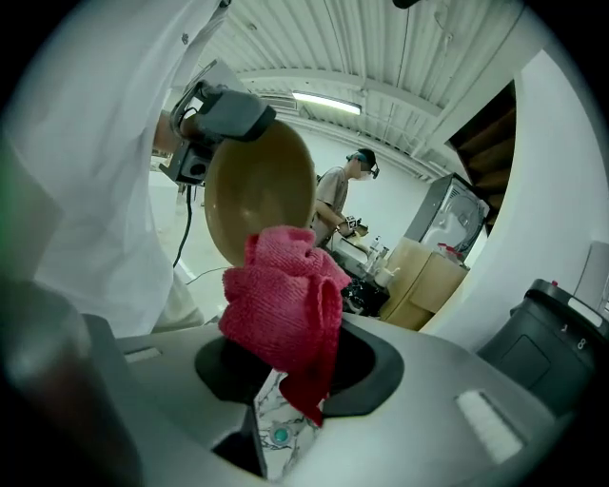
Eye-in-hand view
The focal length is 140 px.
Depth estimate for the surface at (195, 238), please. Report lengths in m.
Maybe 1.839 m.
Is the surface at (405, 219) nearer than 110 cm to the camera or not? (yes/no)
no
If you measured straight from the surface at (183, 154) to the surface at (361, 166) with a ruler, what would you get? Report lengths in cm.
Looks like 121.8 cm.
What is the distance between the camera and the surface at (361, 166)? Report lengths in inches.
41.2 in or so.
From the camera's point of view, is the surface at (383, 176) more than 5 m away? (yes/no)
no
